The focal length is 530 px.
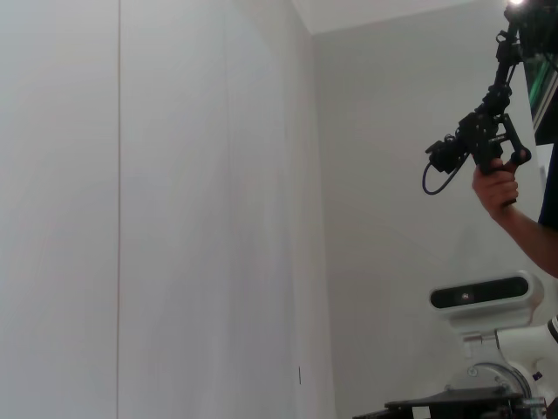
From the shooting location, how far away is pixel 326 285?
1.61 m

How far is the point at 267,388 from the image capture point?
1057mm

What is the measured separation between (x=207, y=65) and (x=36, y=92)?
451 mm

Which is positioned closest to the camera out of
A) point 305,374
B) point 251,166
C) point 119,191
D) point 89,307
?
point 89,307

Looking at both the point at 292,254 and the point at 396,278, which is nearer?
the point at 292,254

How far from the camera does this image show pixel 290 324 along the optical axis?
123.7 cm

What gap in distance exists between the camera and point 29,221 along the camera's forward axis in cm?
53.6

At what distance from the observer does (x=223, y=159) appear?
3.240ft

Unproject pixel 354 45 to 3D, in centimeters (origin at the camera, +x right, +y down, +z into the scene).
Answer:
(26.6, -54.4, 174.9)

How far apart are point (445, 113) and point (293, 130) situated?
19.68 inches

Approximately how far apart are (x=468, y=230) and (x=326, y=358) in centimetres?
54.7

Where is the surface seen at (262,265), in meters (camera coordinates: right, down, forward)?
(-0.021, 0.113, 1.111)

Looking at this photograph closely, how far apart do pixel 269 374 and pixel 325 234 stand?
0.65 metres

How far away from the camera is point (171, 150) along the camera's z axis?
811mm

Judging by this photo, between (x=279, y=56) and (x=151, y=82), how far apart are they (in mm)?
692

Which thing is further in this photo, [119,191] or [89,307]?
[119,191]

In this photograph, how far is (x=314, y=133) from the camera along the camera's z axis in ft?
5.47

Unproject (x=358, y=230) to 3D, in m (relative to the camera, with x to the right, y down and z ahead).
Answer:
(0.262, 0.058, 1.625)

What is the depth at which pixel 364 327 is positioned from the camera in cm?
156.5

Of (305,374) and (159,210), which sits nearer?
(159,210)

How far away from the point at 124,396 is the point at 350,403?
3.403ft

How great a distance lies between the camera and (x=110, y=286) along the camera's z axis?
0.64 meters

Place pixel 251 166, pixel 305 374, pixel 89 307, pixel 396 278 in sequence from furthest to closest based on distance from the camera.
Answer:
pixel 396 278 → pixel 305 374 → pixel 251 166 → pixel 89 307
